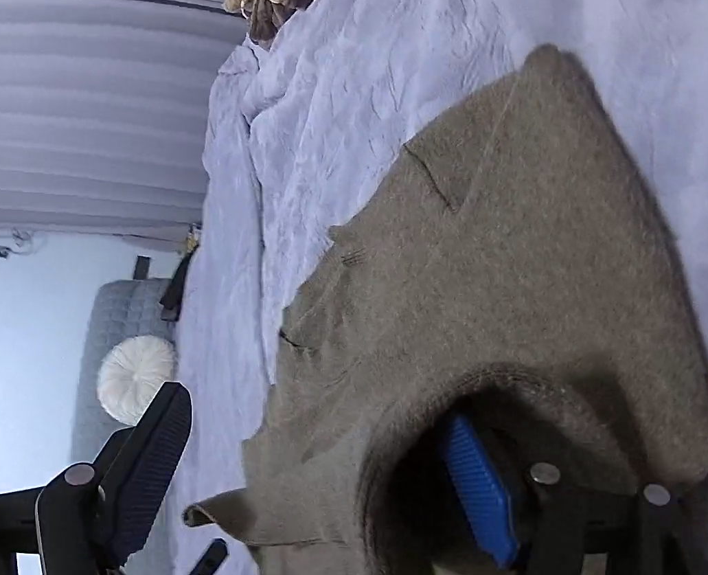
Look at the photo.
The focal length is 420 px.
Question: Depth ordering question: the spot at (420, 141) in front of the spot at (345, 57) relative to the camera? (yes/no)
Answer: Yes.

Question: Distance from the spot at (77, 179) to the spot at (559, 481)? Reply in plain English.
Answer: That's roughly 2.322 m.

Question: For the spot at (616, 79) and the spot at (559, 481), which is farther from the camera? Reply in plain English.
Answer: The spot at (616, 79).

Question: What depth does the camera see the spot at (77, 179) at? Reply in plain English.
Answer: 1.782 m from the camera.

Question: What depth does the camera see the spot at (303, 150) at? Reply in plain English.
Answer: Approximately 0.368 m.

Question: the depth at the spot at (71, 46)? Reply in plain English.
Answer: About 1.245 m from the camera.

